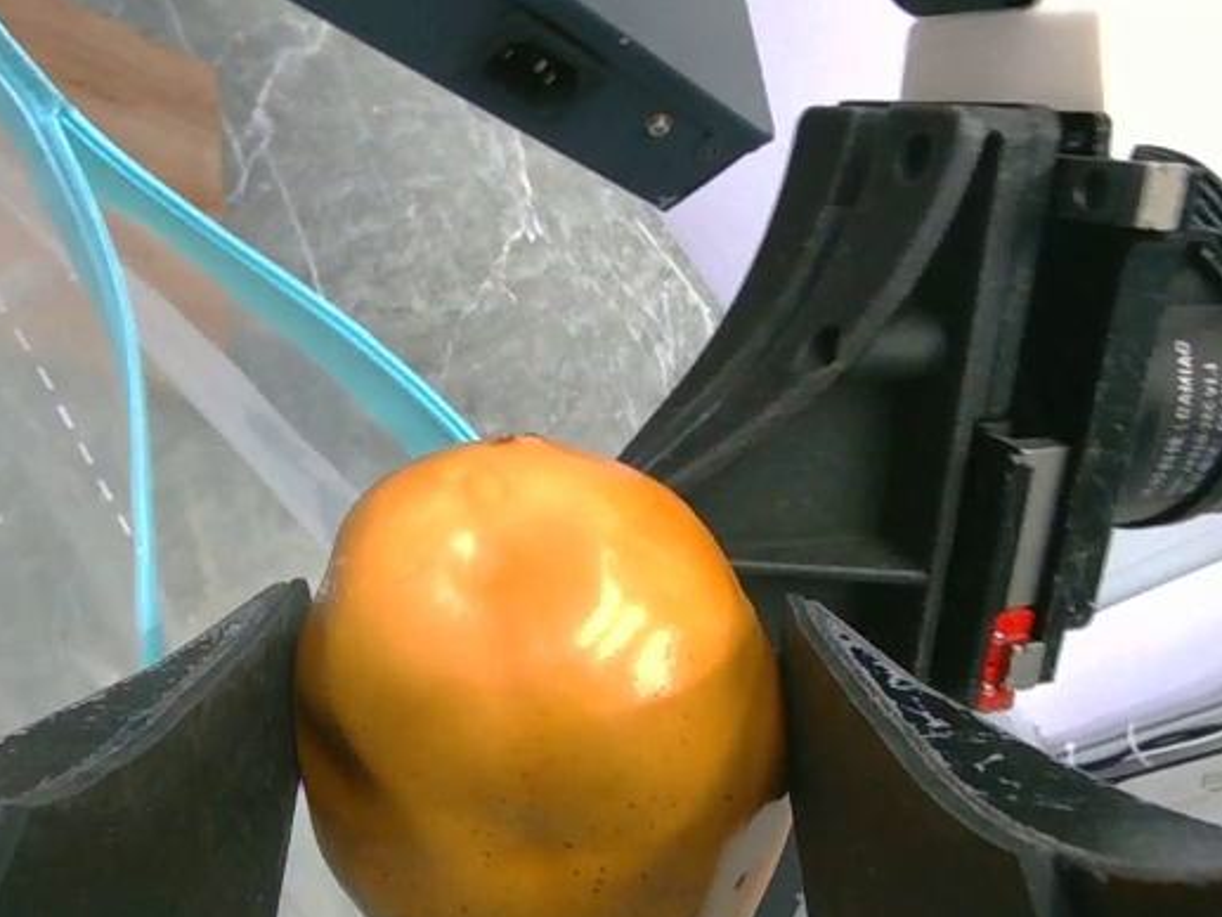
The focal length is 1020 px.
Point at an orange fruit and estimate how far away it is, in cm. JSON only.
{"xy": [540, 738], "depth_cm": 11.1}
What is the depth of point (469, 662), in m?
0.113
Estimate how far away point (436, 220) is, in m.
0.664
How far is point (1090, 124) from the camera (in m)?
0.155
